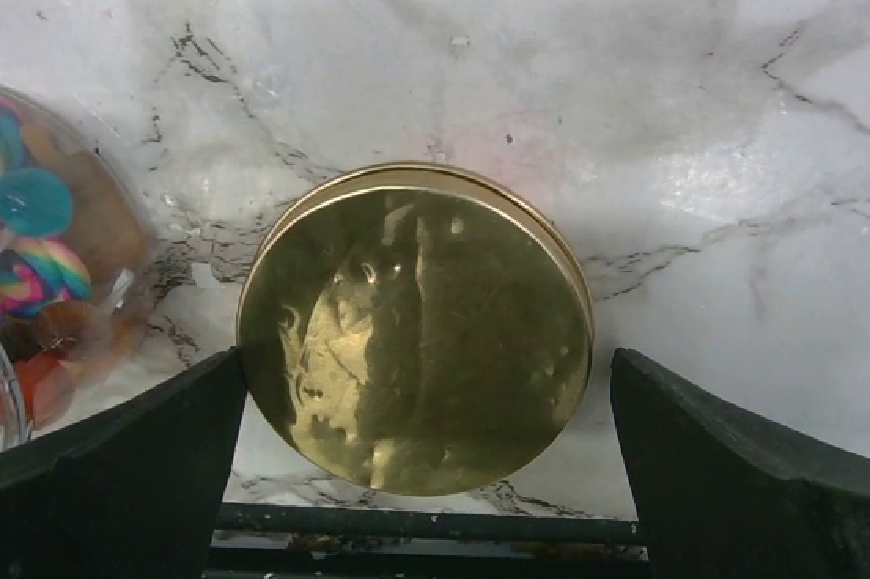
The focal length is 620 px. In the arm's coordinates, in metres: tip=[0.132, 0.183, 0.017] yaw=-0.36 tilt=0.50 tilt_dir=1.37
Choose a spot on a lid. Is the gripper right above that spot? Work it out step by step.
Lid: at (416, 328)
Where the gripper would land: (427, 368)
Error right in the picture ≈ -0.001 m
Error up in the picture ≈ 0.015 m
Picture right, in the arm's axes = (cos(yaw), sin(yaw)) = (cos(-0.36), sin(-0.36)) = (0.936, -0.352)
Picture up, in the arm's axes = (-sin(yaw), cos(yaw)) = (0.352, 0.936)
Move = error right · picture right + error up · picture up = -0.001 · (0.936, -0.352) + 0.015 · (0.352, 0.936) = (0.004, 0.014) m
New position = tip + move = (0.132, 0.183) + (0.004, 0.014) = (0.136, 0.197) m
Distance to move = √(0.004² + 0.014²) = 0.015 m
Lined up (within 0.02 m)? 0.015 < 0.02, so yes
